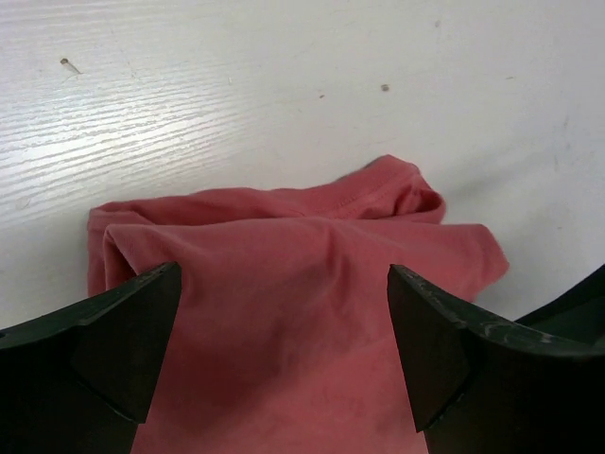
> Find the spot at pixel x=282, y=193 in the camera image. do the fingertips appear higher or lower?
Lower.
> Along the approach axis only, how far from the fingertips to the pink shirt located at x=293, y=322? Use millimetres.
7
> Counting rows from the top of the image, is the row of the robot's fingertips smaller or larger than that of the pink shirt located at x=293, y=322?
Smaller.
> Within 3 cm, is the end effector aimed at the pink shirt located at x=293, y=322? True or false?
False.
